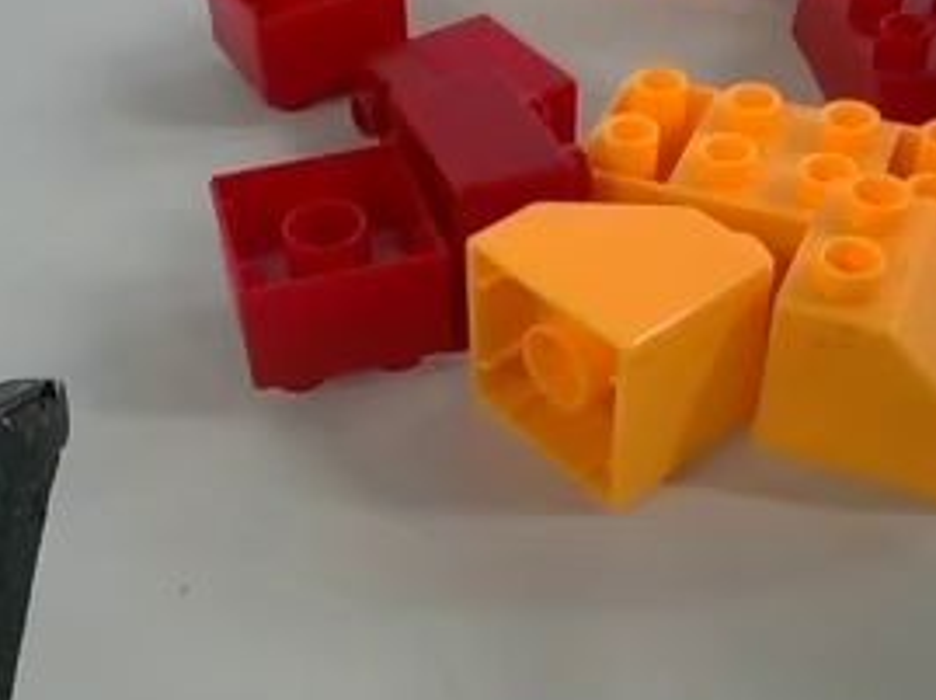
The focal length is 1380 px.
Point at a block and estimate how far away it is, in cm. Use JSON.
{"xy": [617, 315], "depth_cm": 17.2}
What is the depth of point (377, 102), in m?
0.236
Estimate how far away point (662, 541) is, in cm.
17.3
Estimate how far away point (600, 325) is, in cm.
17.0
